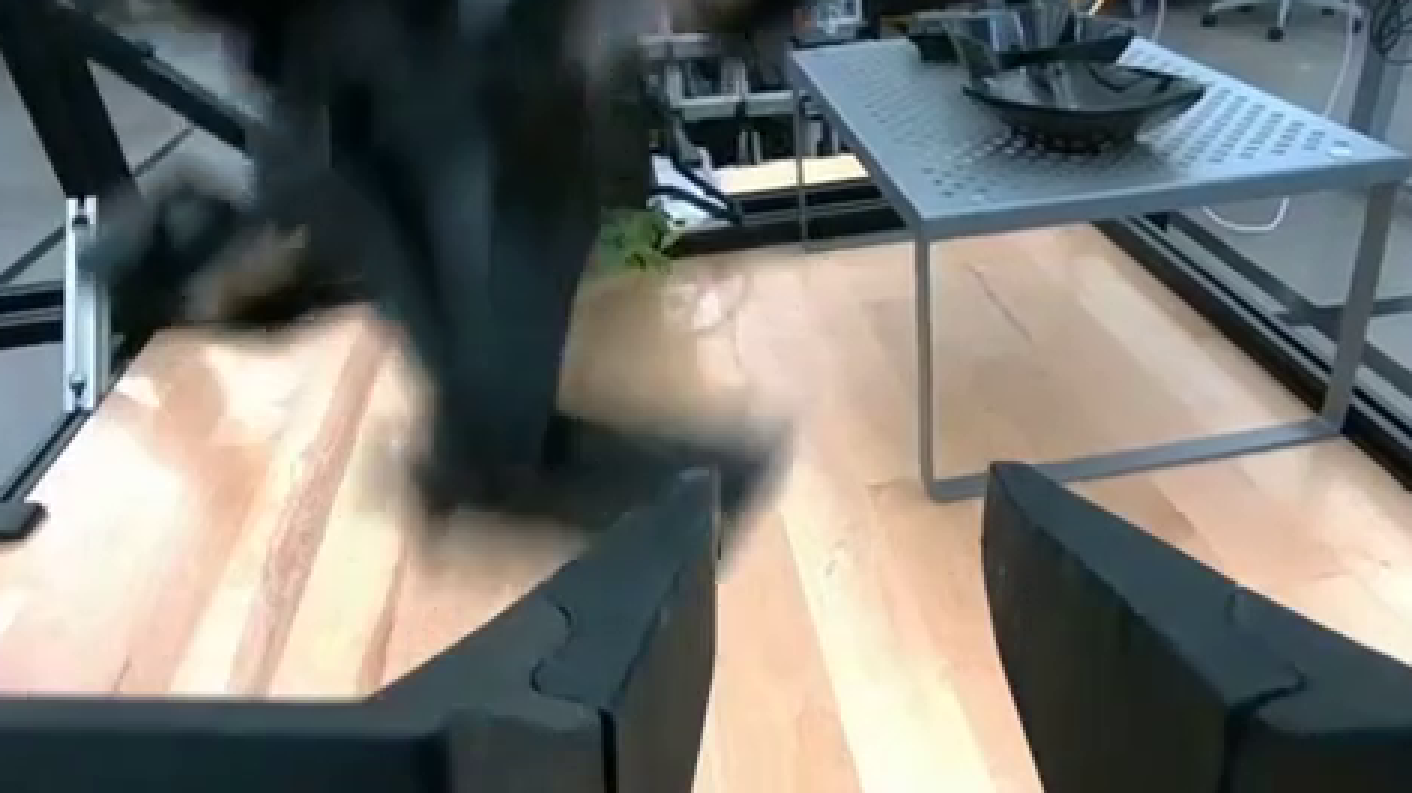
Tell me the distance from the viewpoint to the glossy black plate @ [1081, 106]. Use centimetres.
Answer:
45.0
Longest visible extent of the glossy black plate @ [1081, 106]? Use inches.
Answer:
3.7
